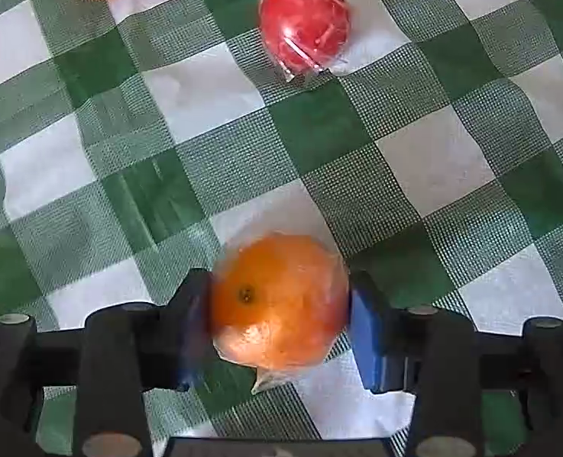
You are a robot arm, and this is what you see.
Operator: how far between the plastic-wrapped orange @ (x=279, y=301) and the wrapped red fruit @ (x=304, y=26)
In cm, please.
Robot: 9.3 cm.
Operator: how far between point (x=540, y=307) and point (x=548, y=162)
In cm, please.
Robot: 5.2 cm.
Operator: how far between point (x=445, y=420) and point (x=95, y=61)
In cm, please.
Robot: 17.1 cm.
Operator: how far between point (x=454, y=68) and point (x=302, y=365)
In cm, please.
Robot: 12.2 cm.
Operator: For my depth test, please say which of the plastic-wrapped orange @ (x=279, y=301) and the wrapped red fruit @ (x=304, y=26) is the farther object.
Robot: The wrapped red fruit.
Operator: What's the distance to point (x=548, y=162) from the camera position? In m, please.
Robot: 0.188 m.
